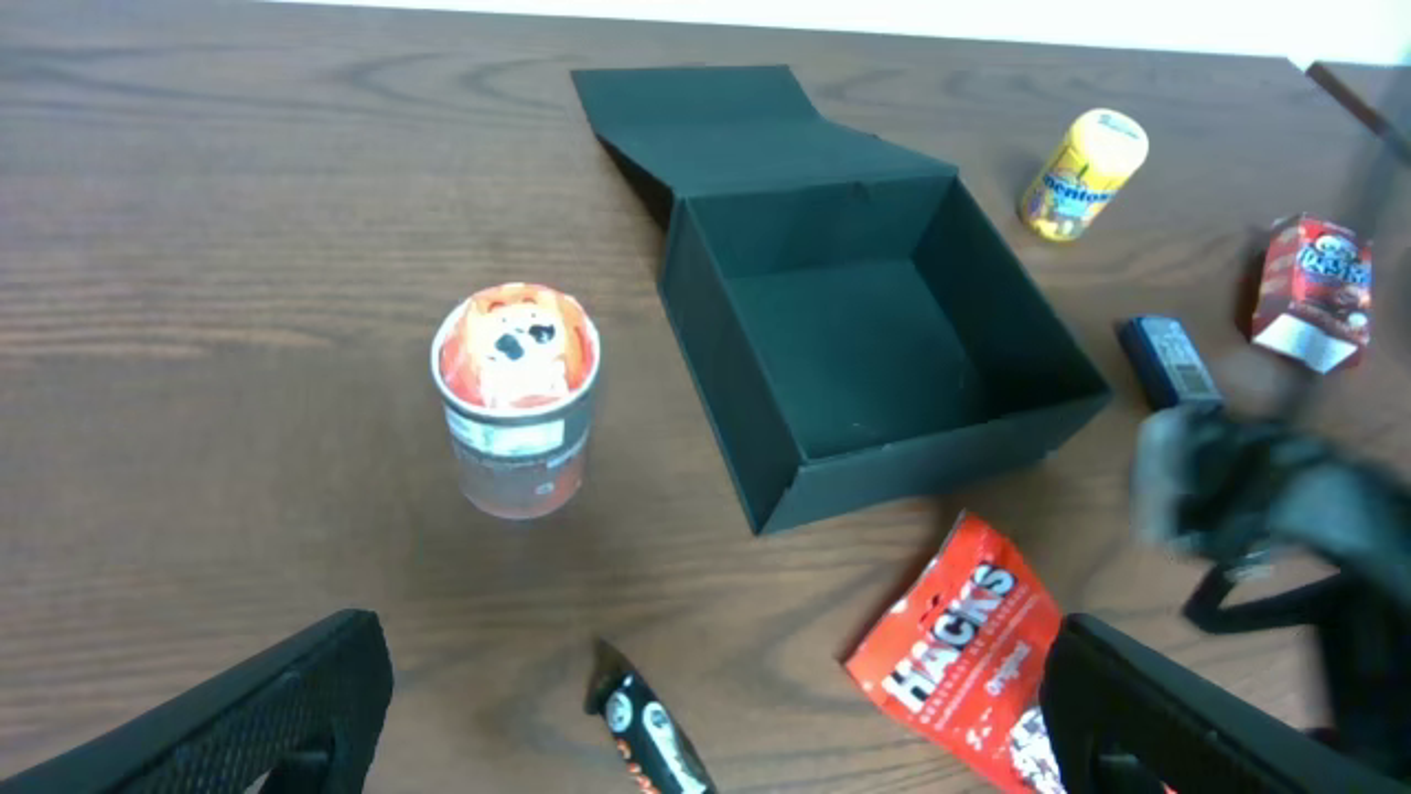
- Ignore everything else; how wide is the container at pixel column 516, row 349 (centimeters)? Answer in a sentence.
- The container at pixel column 516, row 349 is approximately 6.3 centimeters in width.
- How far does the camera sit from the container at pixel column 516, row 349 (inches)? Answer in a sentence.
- From the lens, the container at pixel column 516, row 349 is about 12.1 inches away.
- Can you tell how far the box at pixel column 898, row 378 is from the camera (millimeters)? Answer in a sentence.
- In this image, the depth of the box at pixel column 898, row 378 is roughly 464 millimeters.
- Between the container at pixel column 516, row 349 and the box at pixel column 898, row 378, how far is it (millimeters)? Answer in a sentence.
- As the crow flies, the box at pixel column 898, row 378 to the container at pixel column 516, row 349 is 258 millimeters.
